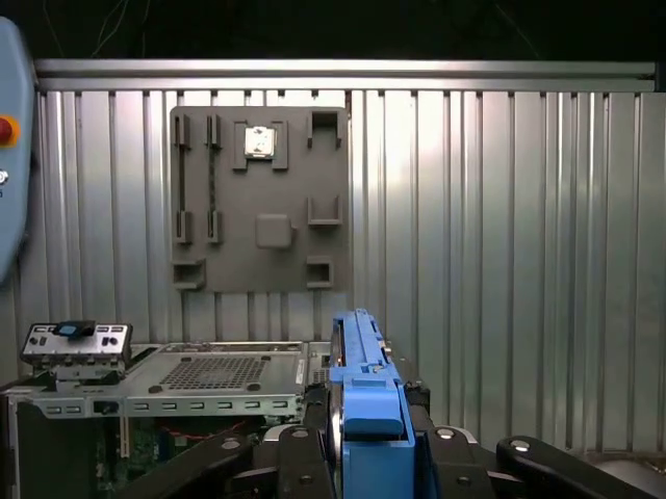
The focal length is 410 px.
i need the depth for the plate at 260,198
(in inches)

18.9in

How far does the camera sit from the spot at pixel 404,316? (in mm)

500mm

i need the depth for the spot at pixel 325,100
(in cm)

48.6cm

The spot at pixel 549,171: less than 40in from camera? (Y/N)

Y

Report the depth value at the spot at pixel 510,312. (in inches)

19.9in

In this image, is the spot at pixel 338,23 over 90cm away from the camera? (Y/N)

Y

